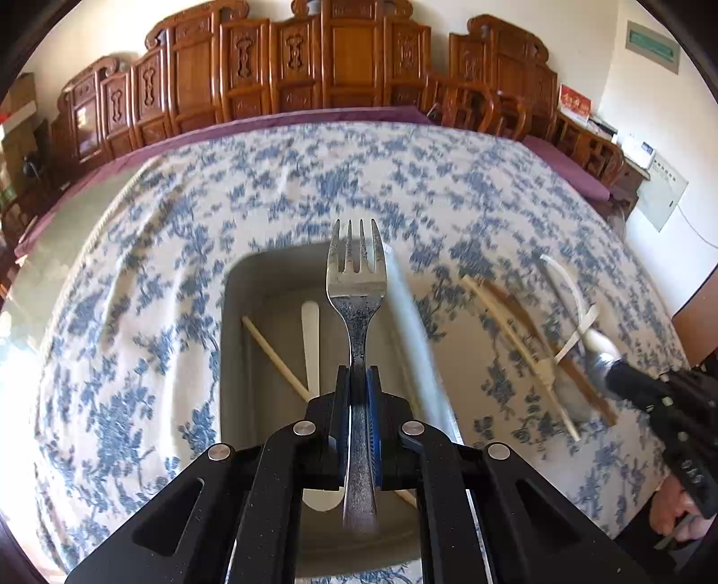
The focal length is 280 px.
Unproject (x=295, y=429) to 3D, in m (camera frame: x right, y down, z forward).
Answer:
(-0.020, 0.039, 0.078)

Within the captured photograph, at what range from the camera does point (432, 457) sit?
0.07 m

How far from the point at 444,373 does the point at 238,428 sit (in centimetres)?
15.1

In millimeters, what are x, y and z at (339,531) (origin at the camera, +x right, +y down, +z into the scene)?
(-12, 142, 131)

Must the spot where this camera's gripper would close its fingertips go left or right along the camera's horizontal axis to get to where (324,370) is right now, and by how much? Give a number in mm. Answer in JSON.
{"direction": "left", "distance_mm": 24}

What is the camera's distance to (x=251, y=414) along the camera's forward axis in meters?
0.17

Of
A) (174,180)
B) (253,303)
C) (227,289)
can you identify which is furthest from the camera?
(174,180)

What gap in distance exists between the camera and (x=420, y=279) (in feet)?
0.83

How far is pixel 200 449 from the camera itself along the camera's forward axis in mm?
154

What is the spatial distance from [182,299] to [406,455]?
0.25 m

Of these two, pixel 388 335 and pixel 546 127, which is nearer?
pixel 388 335

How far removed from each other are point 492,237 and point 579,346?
0.542ft

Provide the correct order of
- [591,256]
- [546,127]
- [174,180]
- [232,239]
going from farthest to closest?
[546,127]
[174,180]
[591,256]
[232,239]

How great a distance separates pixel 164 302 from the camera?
8.84 inches

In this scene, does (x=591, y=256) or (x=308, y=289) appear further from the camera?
(x=591, y=256)

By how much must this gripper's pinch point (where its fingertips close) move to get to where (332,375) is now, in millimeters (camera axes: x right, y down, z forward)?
(-18, 15, 63)

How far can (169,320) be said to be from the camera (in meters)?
0.21

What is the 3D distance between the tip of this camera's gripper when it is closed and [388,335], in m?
0.09

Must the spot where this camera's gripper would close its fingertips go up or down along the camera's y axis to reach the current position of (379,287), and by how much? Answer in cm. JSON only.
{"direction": "up", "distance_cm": 4.3}

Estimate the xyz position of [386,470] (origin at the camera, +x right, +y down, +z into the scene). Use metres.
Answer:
(0.008, 0.045, 0.066)

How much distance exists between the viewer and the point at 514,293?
252mm

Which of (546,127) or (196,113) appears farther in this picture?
(546,127)

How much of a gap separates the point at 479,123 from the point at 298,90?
74.8 cm

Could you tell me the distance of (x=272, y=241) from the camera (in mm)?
277

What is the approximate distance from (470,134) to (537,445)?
2.221ft

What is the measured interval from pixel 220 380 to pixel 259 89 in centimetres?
124.2

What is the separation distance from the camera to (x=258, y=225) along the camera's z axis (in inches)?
11.49
